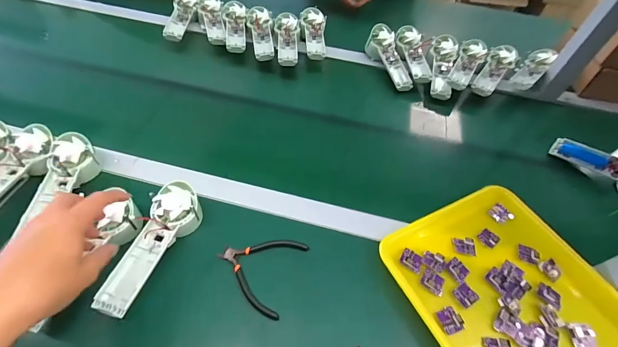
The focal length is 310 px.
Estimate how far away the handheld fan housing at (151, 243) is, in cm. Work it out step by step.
Edge pixels: (190, 185), (113, 317)
Physical span across the view ≈ 20.2 cm
Span in the image = √((190 − 113)² + (317 − 185)²) = 153 px
Depth = focal length × physical span ÷ span in the image = 310 × 20.2 ÷ 153 = 40.9 cm
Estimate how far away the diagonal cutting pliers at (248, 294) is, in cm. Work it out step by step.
Edge pixels: (224, 250), (308, 250)
Physical span across the view ≈ 11.4 cm
Span in the image = 308 − 224 = 84 px
Depth = focal length × physical span ÷ span in the image = 310 × 11.4 ÷ 84 = 42.1 cm
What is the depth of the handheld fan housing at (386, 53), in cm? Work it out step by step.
Edge pixels: (376, 24), (401, 92)
Physical span across the view ≈ 16.7 cm
Span in the image = √((401 − 376)² + (92 − 24)²) = 72 px
Depth = focal length × physical span ÷ span in the image = 310 × 16.7 ÷ 72 = 71.9 cm
